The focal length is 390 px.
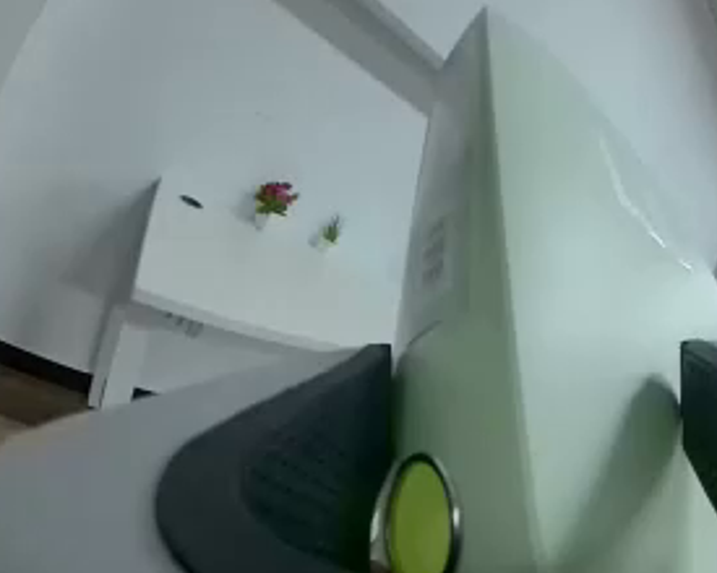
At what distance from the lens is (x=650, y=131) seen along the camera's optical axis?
1610mm

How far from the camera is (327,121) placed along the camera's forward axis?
48.57 inches

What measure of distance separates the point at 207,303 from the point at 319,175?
52.3 cm

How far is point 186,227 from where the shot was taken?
1207 millimetres

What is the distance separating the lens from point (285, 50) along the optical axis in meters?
1.089

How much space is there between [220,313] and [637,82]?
2.057 metres

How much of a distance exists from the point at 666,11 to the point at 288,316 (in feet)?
7.586

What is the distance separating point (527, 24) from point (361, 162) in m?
0.782

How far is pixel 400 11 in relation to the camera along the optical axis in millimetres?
968

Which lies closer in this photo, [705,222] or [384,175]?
[384,175]

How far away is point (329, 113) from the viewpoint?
4.018ft

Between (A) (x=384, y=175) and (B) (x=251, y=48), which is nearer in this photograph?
(B) (x=251, y=48)

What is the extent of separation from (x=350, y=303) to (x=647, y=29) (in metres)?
1.903

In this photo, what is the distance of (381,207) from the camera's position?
144.8 cm

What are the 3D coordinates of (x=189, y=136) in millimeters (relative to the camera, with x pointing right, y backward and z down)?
(-499, -1130, -383)

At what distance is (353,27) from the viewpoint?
1105mm

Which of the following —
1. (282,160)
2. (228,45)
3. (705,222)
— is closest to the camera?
(228,45)

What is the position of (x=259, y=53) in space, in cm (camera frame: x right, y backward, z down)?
(-33.0, -107.2, -62.9)

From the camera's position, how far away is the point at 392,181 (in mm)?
1411

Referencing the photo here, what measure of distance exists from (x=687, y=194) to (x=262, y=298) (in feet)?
8.933

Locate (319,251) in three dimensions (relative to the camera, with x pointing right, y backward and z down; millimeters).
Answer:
(-130, -1400, -114)

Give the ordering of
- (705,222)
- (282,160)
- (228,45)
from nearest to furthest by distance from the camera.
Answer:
(228,45)
(282,160)
(705,222)
